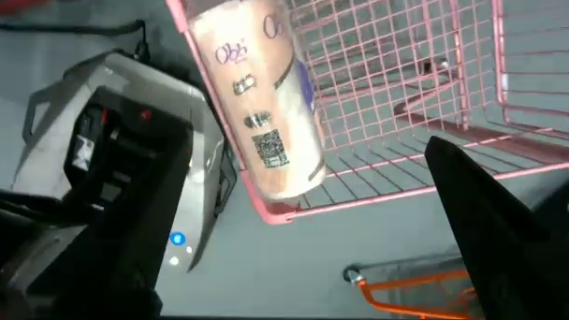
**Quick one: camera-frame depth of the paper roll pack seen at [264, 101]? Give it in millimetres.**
Looks like 286 millimetres.

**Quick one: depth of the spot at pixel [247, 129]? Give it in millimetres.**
Looks like 299 millimetres.

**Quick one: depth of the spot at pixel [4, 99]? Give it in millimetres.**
Looks like 997 millimetres.

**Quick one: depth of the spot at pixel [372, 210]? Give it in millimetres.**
Looks like 1210 millimetres.

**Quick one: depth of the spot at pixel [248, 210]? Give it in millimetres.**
Looks like 1150 millimetres.

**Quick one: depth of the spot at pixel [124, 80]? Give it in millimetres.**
Looks like 762 millimetres.

